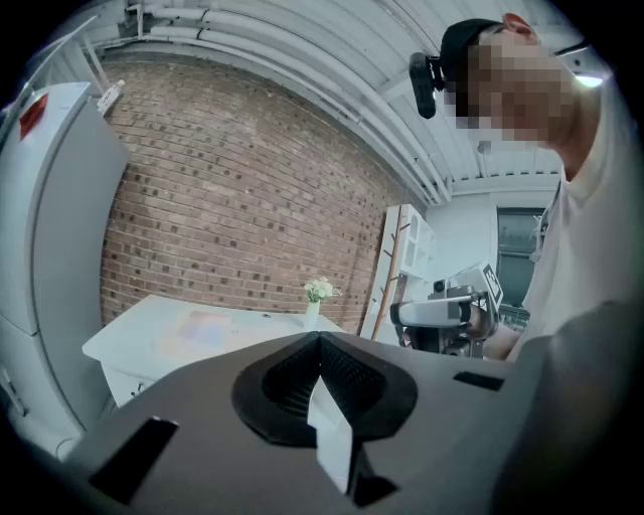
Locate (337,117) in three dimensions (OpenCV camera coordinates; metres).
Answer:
(0.174, -1.432, 1.211)

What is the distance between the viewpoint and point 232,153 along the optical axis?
2.586 ft

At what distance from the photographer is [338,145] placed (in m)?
1.243

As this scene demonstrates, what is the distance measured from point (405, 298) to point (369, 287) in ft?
2.175

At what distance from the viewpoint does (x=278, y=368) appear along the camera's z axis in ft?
0.206

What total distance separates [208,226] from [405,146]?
2181 millimetres

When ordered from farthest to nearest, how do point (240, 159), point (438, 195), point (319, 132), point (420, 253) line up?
1. point (438, 195)
2. point (420, 253)
3. point (319, 132)
4. point (240, 159)

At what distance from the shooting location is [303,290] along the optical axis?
1.149 meters

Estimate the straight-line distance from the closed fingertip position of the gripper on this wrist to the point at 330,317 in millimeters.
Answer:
1308

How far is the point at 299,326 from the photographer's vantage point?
2.920ft

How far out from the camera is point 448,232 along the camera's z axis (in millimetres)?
1992

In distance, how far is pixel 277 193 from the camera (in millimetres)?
983

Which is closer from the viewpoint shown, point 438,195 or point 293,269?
point 293,269

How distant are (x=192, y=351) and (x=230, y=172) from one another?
0.970 metres

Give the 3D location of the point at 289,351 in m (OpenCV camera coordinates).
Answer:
(-0.018, 0.054, 0.077)

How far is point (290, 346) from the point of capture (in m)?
0.085

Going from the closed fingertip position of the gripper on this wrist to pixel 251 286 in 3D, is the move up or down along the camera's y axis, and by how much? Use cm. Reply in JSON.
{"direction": "down", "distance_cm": 13.6}

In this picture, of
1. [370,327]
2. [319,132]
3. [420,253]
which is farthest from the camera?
[420,253]

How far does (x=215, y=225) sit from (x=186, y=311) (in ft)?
1.655

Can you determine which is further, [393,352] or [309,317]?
[309,317]

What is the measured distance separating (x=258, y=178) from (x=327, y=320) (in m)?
1.129

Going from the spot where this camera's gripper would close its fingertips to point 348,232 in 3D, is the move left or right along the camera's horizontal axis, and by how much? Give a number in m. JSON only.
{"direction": "right", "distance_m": 0.250}

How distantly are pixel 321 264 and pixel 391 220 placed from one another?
3.044ft

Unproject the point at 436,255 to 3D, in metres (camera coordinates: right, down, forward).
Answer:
(1.772, -0.022, 1.993)

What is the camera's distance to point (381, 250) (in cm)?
152.8

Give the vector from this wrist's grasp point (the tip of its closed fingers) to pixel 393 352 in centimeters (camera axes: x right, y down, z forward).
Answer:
(3.3, 0.0, -3.8)

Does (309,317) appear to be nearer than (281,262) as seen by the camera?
Yes
